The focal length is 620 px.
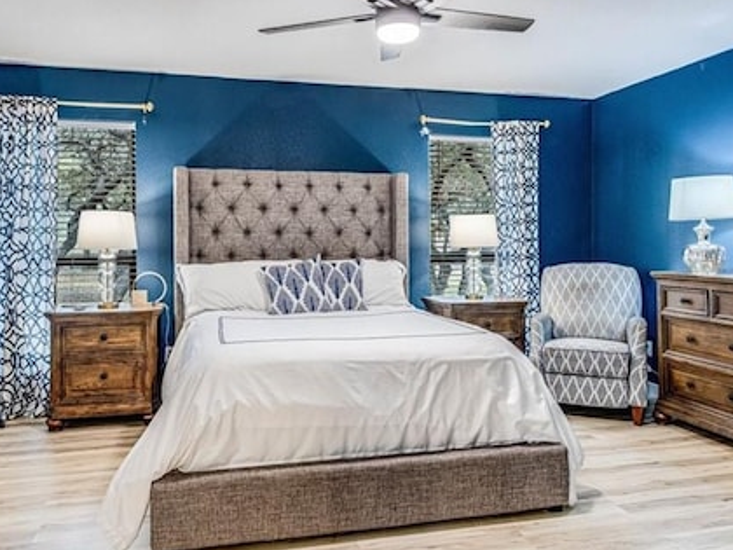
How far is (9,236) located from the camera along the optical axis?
4.00 m

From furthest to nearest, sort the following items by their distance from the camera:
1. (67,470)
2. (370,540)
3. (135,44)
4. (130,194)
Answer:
1. (130,194)
2. (135,44)
3. (67,470)
4. (370,540)

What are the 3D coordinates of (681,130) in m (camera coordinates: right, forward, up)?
(2.24, 4.46, 1.04)

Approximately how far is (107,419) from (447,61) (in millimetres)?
3268

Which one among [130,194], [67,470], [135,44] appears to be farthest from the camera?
[130,194]

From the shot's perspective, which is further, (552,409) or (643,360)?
(643,360)

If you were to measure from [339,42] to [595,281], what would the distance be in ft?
7.97

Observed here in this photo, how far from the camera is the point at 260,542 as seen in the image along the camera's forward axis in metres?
2.34

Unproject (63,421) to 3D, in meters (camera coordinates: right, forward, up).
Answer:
(-1.87, 3.78, -0.90)

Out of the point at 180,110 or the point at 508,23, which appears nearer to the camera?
the point at 508,23

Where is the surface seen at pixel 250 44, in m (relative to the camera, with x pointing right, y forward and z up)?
(-0.72, 3.74, 1.42)

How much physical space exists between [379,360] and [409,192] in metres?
2.64

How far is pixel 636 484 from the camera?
2.99 metres

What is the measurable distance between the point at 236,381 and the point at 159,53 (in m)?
2.59

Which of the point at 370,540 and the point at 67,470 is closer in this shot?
the point at 370,540

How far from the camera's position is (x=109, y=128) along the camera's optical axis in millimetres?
4344

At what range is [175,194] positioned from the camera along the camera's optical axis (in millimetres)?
4223

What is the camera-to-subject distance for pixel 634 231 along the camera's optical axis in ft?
16.2

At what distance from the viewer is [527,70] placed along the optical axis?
4.44m

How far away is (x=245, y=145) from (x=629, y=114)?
3038 millimetres

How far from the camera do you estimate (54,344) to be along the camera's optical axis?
373 centimetres

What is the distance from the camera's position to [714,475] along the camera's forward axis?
10.2 feet

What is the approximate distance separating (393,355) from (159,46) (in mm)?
2562
